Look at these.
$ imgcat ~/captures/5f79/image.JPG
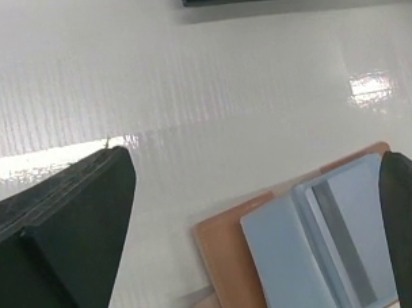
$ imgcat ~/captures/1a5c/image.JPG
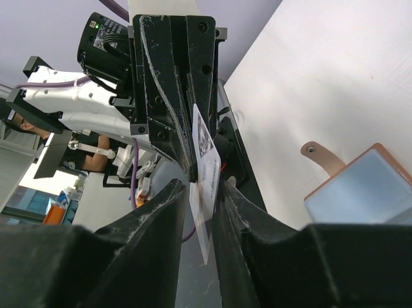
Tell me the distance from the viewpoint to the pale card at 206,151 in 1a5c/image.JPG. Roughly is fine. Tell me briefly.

The camera is 121 mm from the pale card at 206,151 in 1a5c/image.JPG.

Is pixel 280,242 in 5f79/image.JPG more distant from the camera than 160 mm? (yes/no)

Yes.

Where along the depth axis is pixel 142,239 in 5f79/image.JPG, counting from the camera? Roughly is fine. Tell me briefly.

I'd estimate 327 mm.

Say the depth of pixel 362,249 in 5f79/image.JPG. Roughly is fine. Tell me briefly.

Its depth is about 352 mm.

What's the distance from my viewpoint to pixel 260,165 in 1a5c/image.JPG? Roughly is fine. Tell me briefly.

Looks like 411 mm.

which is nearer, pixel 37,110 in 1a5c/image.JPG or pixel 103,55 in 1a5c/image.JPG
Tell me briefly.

Pixel 103,55 in 1a5c/image.JPG, it seems.

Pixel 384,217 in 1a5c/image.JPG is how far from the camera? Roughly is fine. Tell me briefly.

That's 217 mm.

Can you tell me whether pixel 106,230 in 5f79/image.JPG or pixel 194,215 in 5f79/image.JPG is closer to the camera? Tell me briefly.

Going with pixel 106,230 in 5f79/image.JPG.

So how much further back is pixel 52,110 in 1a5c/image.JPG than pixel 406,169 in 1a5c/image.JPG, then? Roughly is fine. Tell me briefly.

By about 168 mm.

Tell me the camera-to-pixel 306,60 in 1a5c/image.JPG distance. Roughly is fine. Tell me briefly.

It's about 397 mm away.

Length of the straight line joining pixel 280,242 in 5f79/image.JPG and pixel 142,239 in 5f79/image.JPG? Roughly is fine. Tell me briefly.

Looks like 83 mm.

